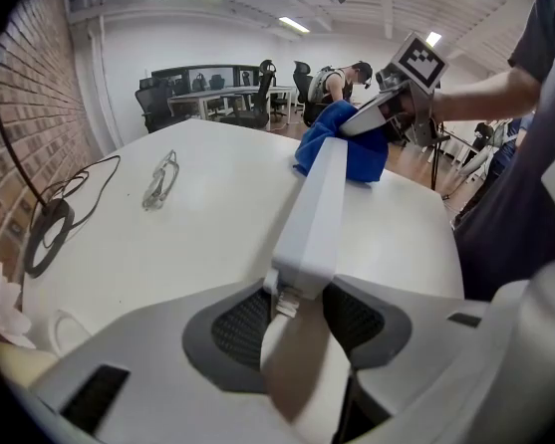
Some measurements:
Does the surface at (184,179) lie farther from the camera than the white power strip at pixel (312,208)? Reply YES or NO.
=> YES
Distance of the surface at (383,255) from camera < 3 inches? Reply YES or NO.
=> NO
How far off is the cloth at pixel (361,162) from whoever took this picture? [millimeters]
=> 189
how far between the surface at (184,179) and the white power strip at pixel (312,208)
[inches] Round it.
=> 8
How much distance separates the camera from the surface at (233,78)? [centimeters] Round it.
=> 286
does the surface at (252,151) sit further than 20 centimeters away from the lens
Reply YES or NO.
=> YES
